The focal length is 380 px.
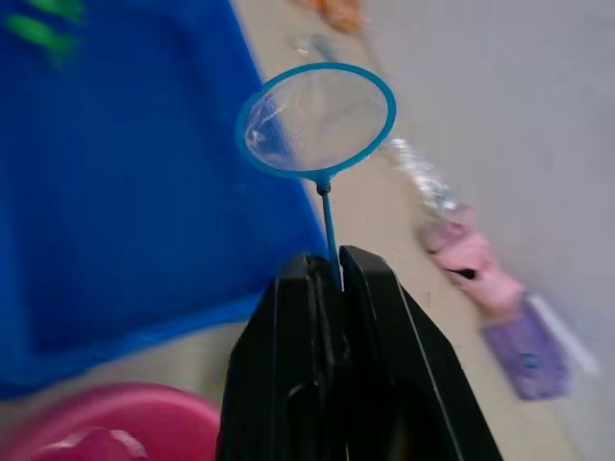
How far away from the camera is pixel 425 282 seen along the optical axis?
445 mm

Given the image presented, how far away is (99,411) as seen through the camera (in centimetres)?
15.2

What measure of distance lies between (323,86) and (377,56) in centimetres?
54.1

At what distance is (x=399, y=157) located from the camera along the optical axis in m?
0.54

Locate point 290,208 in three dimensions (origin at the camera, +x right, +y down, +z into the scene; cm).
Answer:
(-1.3, -1.4, 27.8)

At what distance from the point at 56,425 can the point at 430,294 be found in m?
0.38

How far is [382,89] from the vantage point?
0.549ft

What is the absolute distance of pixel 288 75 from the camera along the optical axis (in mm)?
184

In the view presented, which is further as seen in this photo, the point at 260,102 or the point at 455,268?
the point at 455,268

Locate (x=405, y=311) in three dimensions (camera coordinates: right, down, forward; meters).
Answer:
(0.017, 0.015, 0.065)

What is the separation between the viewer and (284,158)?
0.17 metres

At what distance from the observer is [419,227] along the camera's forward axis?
490 millimetres

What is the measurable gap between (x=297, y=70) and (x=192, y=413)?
16.9 centimetres

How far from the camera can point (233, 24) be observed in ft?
1.00

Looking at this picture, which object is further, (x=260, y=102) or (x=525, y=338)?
(x=525, y=338)

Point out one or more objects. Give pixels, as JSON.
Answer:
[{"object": "net", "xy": [316, 120]}]

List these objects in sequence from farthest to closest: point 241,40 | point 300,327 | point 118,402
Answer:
point 241,40 → point 118,402 → point 300,327

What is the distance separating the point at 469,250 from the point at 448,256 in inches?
1.35
